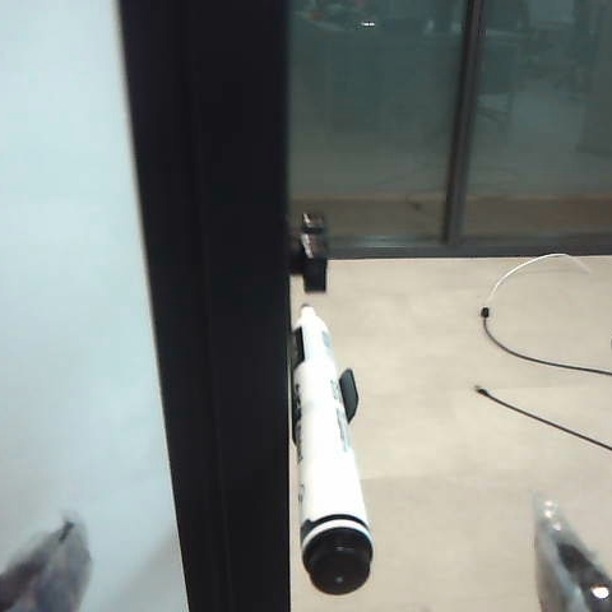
The gripper's vertical error to the whiteboard located at <36, 255>, expressed in its own frame, is 0.016 m up.
The whiteboard located at <36, 255> lies to the gripper's left.
The forward offset of the pen located at <325, 463> from the gripper's fingertips along the gripper's pointing direction is 0.042 m.
